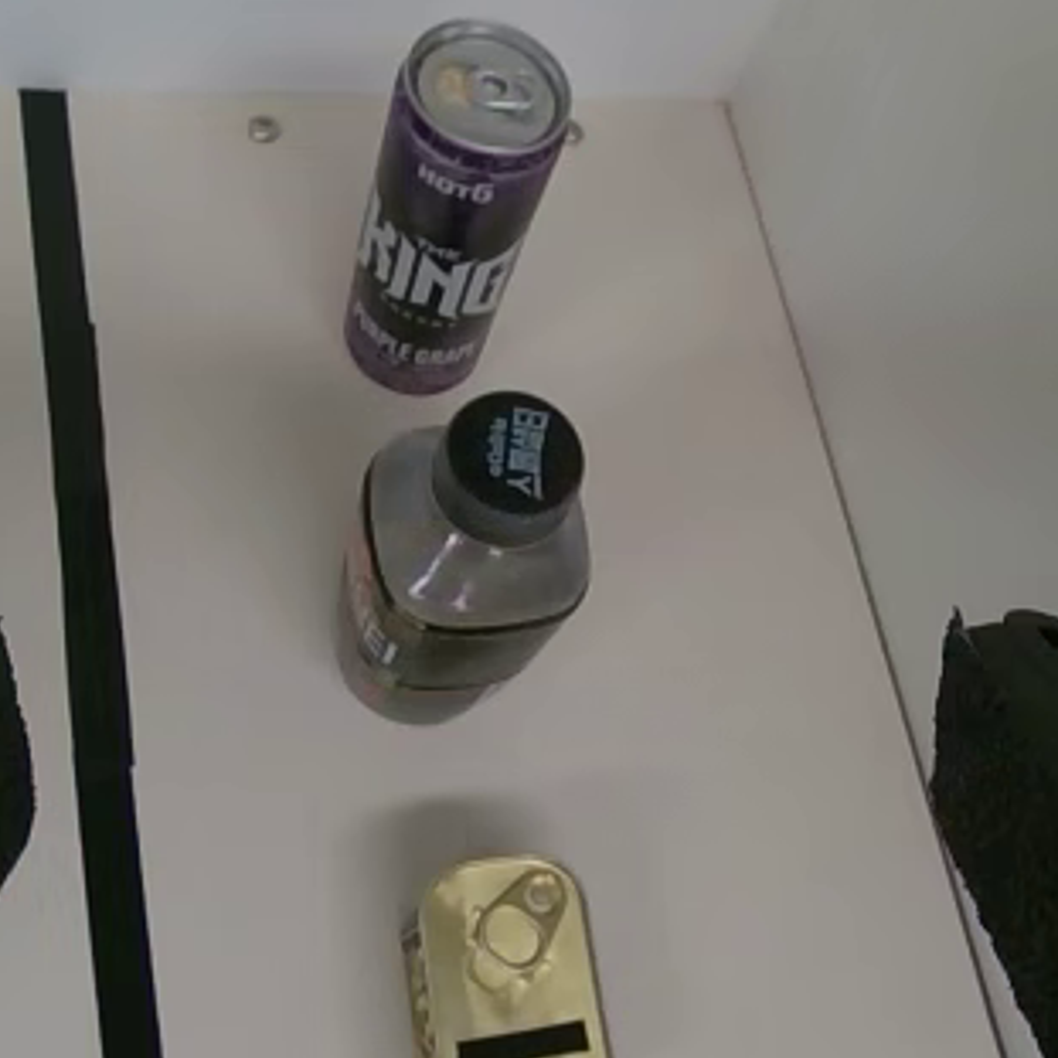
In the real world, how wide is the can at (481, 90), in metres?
That'd be about 0.054 metres.
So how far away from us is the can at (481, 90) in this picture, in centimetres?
The can at (481, 90) sits about 42.2 centimetres away.
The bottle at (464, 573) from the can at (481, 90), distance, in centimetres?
Around 15.8 centimetres, point to point.
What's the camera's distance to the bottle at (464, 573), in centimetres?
It's roughly 38.0 centimetres from the lens.
